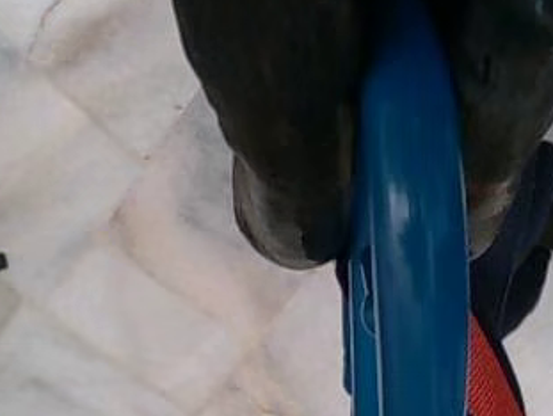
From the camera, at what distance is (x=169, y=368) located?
95.4 cm

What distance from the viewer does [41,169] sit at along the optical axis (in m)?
0.94

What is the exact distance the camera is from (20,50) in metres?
0.92

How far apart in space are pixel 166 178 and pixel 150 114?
3.11 inches

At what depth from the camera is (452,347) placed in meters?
0.07

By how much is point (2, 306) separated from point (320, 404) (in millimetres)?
462

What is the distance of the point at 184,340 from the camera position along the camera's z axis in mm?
939

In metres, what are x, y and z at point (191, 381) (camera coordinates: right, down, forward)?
(-0.114, 0.233, 0.949)

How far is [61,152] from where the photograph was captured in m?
0.93

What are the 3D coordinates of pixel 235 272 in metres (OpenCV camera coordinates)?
(-0.051, 0.082, 0.899)

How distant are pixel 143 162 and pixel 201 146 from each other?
0.08 m

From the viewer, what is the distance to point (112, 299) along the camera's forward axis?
0.95 meters

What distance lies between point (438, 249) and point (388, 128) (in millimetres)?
12

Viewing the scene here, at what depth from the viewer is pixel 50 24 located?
0.90m

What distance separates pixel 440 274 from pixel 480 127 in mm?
14

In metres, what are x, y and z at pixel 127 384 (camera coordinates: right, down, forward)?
(-0.205, 0.243, 0.976)

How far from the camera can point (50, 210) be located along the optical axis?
3.123 ft

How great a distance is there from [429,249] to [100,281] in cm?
92.8
